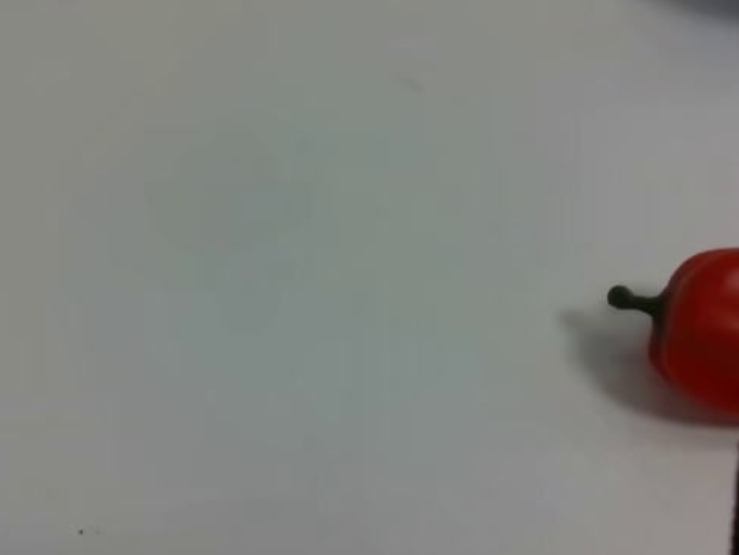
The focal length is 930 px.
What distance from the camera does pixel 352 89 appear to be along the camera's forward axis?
18.66 inches

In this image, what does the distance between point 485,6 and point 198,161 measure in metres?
0.185

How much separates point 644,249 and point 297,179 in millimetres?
158

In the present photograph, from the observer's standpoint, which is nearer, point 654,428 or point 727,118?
point 654,428

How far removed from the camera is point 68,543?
324 millimetres

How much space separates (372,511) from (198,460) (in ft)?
0.221

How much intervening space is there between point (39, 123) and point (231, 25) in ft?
0.394

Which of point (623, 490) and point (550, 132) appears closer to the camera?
point (623, 490)

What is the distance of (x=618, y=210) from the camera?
40.9 centimetres

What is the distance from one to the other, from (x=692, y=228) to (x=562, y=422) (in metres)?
0.114

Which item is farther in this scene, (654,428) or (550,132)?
(550,132)

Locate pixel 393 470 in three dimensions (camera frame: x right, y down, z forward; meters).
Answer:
(0.009, 0.069, 0.335)

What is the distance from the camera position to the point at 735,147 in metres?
0.430

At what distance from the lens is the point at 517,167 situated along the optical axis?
1.411 ft

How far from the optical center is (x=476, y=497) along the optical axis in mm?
327

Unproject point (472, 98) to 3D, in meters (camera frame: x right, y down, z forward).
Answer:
(0.051, -0.089, 0.464)

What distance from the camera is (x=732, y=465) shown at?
12.97 inches

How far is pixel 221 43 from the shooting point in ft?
1.663

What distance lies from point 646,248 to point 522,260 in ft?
0.169

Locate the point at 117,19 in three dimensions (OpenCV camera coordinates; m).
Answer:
(-0.145, -0.148, 0.529)

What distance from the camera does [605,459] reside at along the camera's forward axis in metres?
0.334
